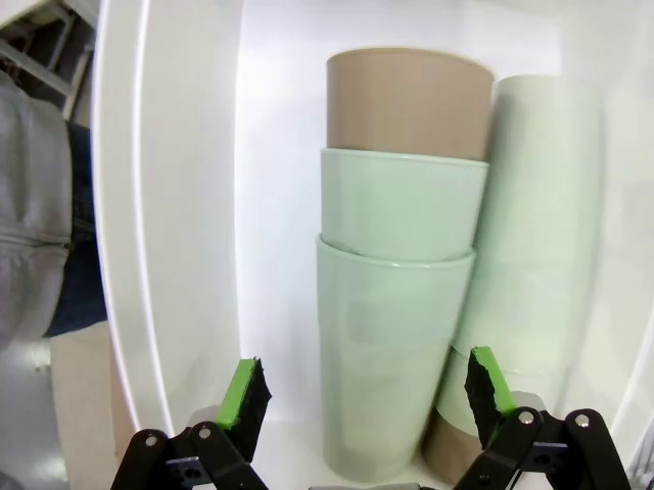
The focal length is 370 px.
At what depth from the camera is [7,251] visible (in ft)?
0.940

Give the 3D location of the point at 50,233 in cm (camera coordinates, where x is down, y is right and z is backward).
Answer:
(-2.2, -32.9, -35.5)

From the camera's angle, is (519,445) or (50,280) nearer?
(519,445)

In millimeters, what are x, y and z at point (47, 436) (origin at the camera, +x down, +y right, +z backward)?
(964, -1456, -1360)

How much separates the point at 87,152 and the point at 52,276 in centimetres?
18.0

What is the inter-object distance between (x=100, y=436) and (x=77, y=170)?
1.495m

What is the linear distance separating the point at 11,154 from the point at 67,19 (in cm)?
227.8

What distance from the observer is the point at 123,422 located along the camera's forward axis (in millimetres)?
359

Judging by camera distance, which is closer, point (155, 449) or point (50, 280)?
point (155, 449)

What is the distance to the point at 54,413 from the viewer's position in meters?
1.367

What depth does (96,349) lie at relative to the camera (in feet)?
4.494

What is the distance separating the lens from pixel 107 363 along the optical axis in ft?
4.443

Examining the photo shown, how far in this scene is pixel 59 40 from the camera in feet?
5.188

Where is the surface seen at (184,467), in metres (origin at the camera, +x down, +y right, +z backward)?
(0.060, -0.040, -0.087)

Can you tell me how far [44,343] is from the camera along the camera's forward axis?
141.5 cm

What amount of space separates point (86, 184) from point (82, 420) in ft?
4.967

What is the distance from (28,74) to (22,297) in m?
1.787

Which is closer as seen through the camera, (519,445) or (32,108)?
(519,445)

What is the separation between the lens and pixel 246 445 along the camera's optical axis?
0.104m

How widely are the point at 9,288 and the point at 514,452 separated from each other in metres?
0.452

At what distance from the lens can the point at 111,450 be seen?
1.308 metres
